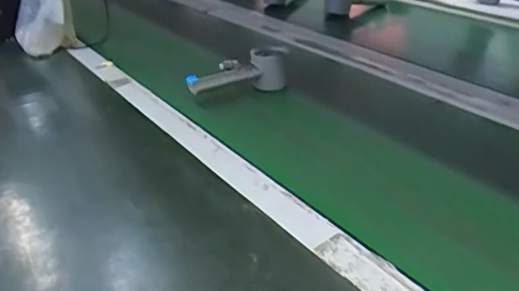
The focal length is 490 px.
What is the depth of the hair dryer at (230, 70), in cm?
76.1
